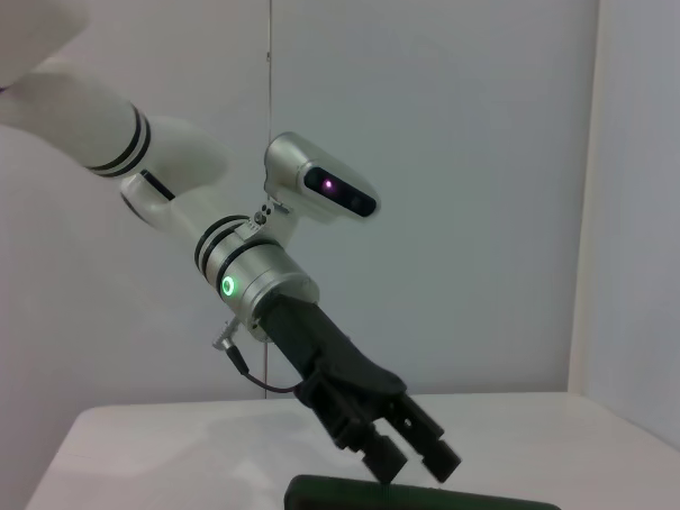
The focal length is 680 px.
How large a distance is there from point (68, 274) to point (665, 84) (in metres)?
0.627

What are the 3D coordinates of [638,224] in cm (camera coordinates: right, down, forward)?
(31.3, -3.2, 71.3)

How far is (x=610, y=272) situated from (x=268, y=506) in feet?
1.519

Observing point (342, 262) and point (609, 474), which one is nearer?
point (609, 474)

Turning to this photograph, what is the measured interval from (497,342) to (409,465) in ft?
0.813

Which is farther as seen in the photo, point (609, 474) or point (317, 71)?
point (317, 71)

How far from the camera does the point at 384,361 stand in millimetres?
782

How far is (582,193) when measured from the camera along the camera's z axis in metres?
0.800

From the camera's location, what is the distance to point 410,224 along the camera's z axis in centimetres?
76.5

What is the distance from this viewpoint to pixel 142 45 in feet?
2.254

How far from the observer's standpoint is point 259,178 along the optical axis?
726mm

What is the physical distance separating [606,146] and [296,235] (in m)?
0.362

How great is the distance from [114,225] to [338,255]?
23.7 centimetres

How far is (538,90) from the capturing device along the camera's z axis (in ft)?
2.529

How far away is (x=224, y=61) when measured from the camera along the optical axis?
2.308 ft

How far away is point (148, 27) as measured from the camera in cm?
68.6

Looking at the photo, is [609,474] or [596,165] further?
[596,165]

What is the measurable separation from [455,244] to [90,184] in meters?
0.396

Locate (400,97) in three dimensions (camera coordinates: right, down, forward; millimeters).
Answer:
(66, -172, 742)

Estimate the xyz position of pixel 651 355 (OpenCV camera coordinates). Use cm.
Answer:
(31.9, 10.3, 69.7)

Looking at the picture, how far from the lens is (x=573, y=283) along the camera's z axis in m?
0.812
